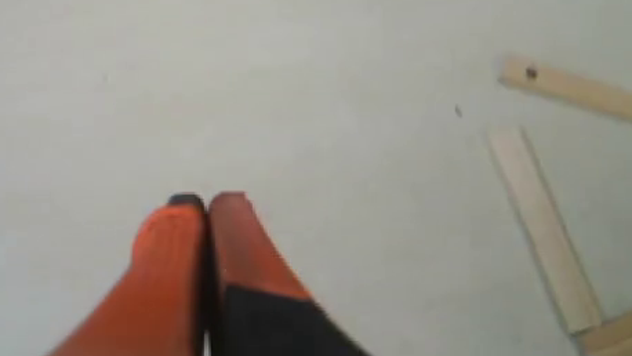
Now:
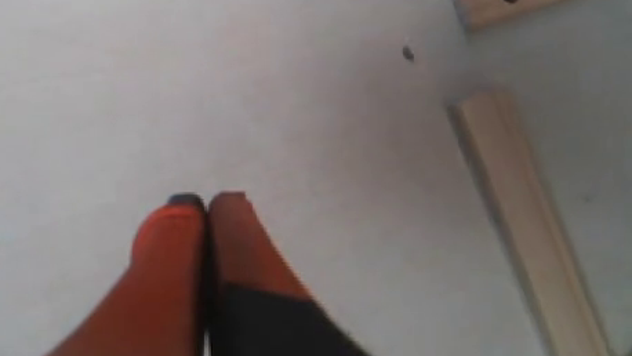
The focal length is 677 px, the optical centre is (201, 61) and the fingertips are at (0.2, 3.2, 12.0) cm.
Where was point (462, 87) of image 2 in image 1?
[496, 124]
